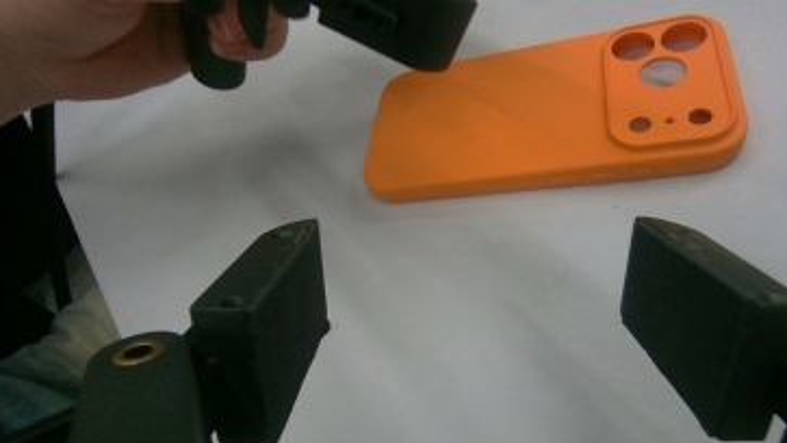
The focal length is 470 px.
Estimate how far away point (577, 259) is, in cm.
17.1
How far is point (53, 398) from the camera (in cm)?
24.1
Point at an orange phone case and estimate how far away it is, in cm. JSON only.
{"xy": [603, 107], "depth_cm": 18.7}
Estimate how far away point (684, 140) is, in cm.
16.7
